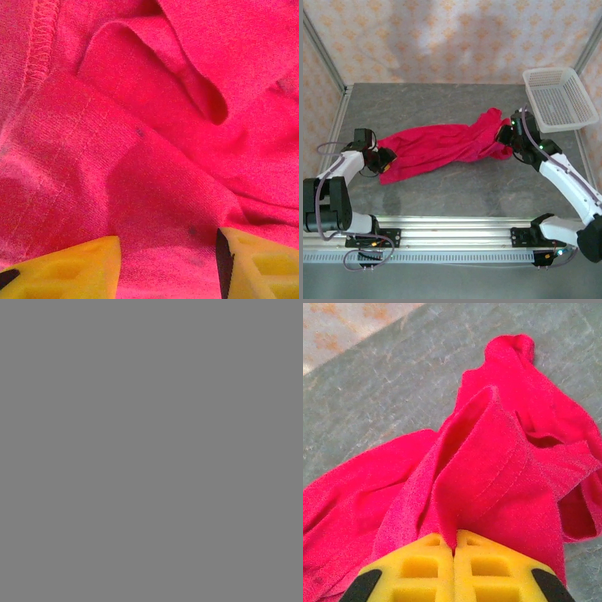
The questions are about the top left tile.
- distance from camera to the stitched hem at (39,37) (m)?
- Depth: 0.087 metres.
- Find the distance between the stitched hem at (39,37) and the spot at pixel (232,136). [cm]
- Approximately 8.2 centimetres.
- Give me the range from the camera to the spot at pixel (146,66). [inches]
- The camera is 3.8 inches from the spot at pixel (146,66).
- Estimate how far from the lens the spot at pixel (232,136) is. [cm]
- Its depth is about 10.3 centimetres.
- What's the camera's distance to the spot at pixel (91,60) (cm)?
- About 9.2 centimetres from the camera.
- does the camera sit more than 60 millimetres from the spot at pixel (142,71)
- Yes
